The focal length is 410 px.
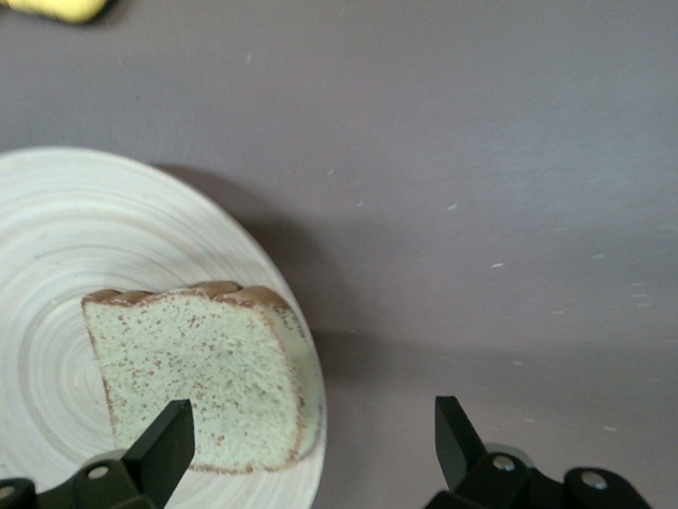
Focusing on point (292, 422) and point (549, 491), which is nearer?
point (549, 491)

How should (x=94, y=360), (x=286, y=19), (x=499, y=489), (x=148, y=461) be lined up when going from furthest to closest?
1. (x=94, y=360)
2. (x=286, y=19)
3. (x=148, y=461)
4. (x=499, y=489)

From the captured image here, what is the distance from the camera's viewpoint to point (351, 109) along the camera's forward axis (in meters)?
0.246

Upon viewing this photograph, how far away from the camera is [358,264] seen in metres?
0.257

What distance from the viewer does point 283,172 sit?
0.837 feet

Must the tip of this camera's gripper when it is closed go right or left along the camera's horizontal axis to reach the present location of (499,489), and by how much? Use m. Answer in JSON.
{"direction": "right", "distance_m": 0.047}

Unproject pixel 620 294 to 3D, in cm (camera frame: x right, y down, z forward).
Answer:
(16.7, 2.3, 24.3)

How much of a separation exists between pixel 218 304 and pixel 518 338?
18.0 centimetres

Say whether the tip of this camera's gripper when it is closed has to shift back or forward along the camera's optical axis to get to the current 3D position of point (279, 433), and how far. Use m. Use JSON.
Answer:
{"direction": "forward", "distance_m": 0.058}

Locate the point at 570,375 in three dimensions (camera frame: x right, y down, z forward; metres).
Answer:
(0.142, 0.074, 0.252)

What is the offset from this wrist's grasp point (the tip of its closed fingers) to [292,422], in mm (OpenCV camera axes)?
(-15, 29, 54)

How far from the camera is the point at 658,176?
9.17 inches

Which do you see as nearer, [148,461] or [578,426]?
[148,461]

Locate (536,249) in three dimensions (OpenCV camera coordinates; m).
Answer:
(0.117, -0.004, 0.245)

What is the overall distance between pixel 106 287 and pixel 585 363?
1.005ft

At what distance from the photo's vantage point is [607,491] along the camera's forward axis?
3.55 inches

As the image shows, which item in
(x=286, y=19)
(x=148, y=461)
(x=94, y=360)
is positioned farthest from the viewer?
(x=94, y=360)

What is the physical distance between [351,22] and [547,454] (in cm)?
29.3

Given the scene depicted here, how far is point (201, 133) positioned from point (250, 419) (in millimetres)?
175

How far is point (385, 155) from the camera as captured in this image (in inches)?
9.74

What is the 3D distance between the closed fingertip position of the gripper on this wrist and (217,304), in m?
0.082

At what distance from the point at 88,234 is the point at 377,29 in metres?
0.214

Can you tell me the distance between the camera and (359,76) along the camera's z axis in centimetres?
24.3

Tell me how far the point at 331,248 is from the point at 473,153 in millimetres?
103

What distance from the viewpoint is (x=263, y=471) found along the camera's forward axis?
0.776ft

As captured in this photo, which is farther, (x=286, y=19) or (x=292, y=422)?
(x=286, y=19)

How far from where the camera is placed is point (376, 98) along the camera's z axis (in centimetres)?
24.4
